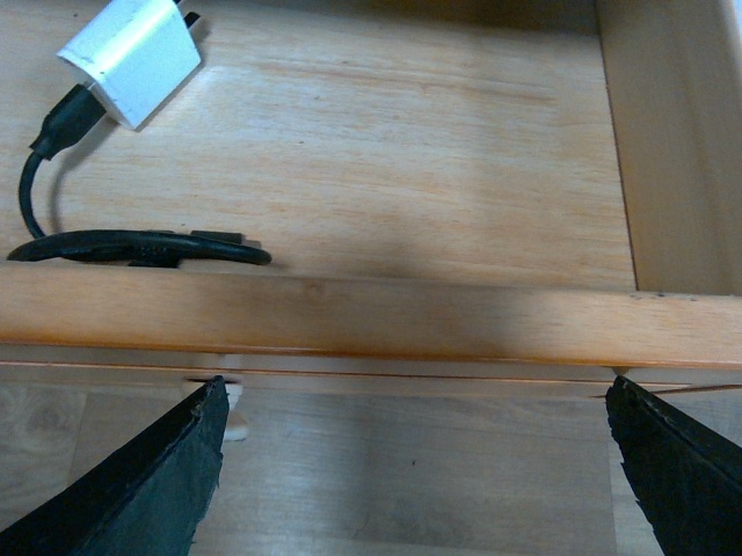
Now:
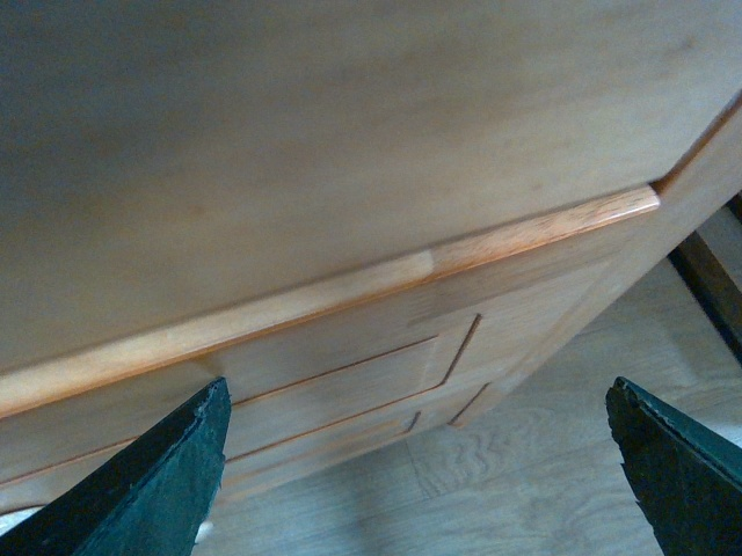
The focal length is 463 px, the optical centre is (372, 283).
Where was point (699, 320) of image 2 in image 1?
out of view
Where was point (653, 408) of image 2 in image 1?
on the gripper
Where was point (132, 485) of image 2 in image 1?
on the gripper
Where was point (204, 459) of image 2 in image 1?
on the gripper
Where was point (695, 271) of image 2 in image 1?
out of view
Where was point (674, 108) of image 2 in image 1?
out of view
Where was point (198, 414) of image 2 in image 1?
on the gripper
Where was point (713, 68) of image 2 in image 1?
out of view
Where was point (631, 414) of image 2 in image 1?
on the gripper
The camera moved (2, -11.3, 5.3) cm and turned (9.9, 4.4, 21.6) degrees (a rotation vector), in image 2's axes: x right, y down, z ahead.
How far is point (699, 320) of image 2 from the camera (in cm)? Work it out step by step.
In image 1: out of view, so can't triangulate
Estimated depth: about 52.2 cm
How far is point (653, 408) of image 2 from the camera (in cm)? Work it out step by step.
In image 1: it moves with the camera, so can't triangulate
Estimated depth: about 8.5 cm
